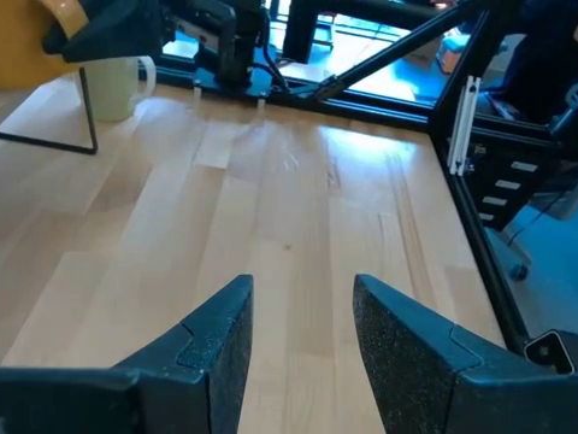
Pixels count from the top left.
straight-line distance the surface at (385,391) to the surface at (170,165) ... 48.2 cm
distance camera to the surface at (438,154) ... 67.3 cm
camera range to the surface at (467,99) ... 63.2 cm
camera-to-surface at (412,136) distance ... 69.8 cm
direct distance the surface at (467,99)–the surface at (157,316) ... 56.2 cm
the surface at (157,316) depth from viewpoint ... 36.6 cm
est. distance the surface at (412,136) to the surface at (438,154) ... 5.7 cm
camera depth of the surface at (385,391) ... 8.5 cm
